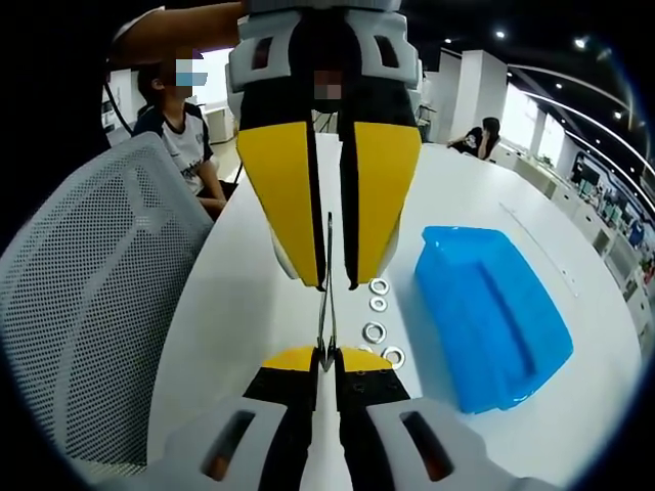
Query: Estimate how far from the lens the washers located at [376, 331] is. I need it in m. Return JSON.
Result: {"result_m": 0.161}
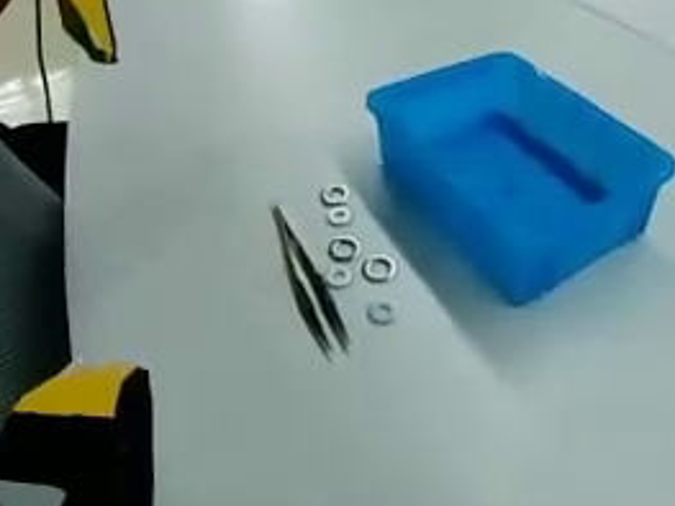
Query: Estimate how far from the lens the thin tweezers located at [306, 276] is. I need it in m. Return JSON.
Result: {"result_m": 0.312}
